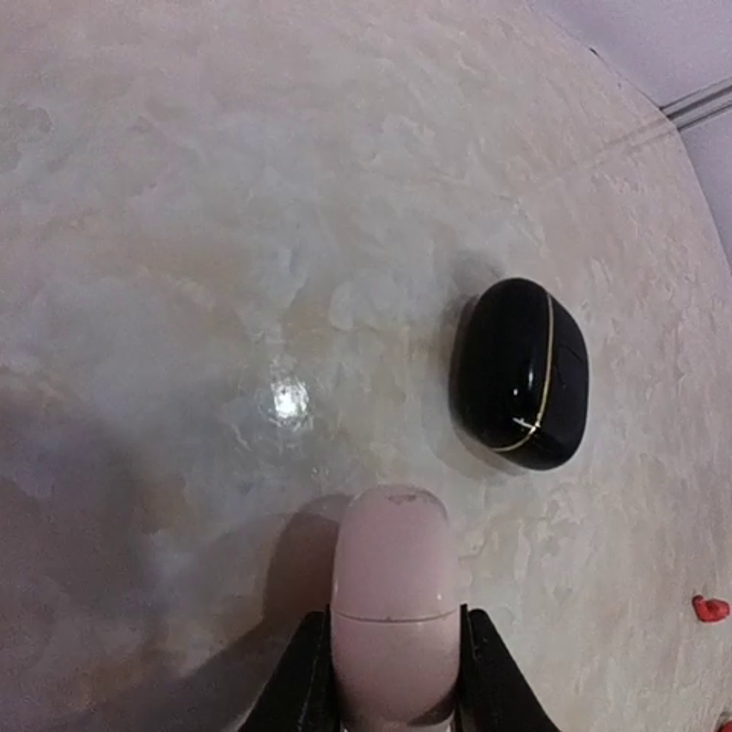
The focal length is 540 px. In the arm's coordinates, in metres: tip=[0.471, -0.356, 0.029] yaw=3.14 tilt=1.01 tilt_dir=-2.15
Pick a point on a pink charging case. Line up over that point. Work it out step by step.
Pink charging case: at (392, 606)
Spot straight below the gripper: (336, 624)
Offset right in the image ~ -0.018 m (as if seen from straight overhead; perspective puts the point's pixel right of the landing spot)
Offset up in the image ~ 0.008 m
Image right, in the arm's axes = (cos(yaw), sin(yaw)) = (cos(3.14), sin(3.14)) = (-1.000, 0.002)
Image up, in the arm's axes = (-sin(yaw), cos(yaw)) = (-0.002, -1.000)
Move = offset right * image right + offset up * image up = -0.018 * (-1.000, 0.002) + 0.008 * (-0.002, -1.000) = (0.018, -0.008) m
New position = tip + move = (0.471, -0.356) + (0.018, -0.008) = (0.489, -0.364) m
Distance to move = sqrt(0.018**2 + (-0.008)**2) = 0.01970 m
Already lined up (within 0.02 m)? 0.01970 < 0.02, so yes
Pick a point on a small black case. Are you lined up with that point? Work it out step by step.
Small black case: at (522, 354)
Spot straight below the gripper: (336, 624)
Offset right in the image ~ 0.044 m
Offset up in the image ~ 0.065 m
Image right, in the arm's axes = (cos(yaw), sin(yaw)) = (cos(3.14), sin(3.14)) = (-1.000, 0.002)
Image up, in the arm's axes = (-sin(yaw), cos(yaw)) = (-0.002, -1.000)
Move = offset right * image right + offset up * image up = 0.044 * (-1.000, 0.002) + 0.065 * (-0.002, -1.000) = (-0.044, -0.065) m
New position = tip + move = (0.471, -0.356) + (-0.044, -0.065) = (0.427, -0.421) m
Distance to move = sqrt((-0.044)**2 + (-0.065)**2) = 0.078 m
Lined up (within 0.02 m)? 0.078 >= 0.02, so no
